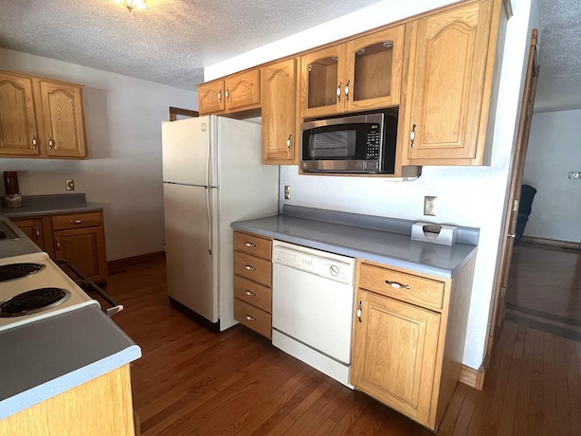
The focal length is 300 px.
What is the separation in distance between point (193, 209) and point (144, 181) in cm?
199

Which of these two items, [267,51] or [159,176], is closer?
[267,51]

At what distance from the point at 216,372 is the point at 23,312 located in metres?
1.40

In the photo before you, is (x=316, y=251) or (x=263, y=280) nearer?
(x=316, y=251)

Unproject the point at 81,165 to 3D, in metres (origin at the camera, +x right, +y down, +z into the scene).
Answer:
(-2.38, -0.60, 3.43)

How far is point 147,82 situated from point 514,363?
15.4 feet

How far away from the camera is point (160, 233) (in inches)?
167

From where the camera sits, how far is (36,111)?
281cm

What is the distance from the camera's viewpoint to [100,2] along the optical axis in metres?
1.95

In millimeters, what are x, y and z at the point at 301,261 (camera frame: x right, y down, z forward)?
(71, 271, 1912)

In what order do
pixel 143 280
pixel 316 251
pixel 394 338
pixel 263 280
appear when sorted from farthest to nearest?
pixel 143 280 → pixel 263 280 → pixel 316 251 → pixel 394 338

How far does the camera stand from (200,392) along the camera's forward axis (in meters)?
1.80

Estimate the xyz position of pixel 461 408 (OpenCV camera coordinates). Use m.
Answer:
(0.96, 1.07, 1.72)

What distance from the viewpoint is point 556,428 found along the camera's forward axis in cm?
160

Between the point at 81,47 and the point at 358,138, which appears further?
the point at 81,47

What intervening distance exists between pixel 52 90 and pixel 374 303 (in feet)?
11.3

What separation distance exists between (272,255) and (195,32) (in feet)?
6.13

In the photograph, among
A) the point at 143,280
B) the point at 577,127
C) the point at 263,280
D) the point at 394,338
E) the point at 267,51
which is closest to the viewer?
the point at 394,338

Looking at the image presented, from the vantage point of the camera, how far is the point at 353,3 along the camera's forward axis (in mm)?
1981

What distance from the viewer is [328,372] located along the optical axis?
1.89m

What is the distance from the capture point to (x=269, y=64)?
2.26m

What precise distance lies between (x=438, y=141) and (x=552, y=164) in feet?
18.0

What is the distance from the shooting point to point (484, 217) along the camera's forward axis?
176 cm
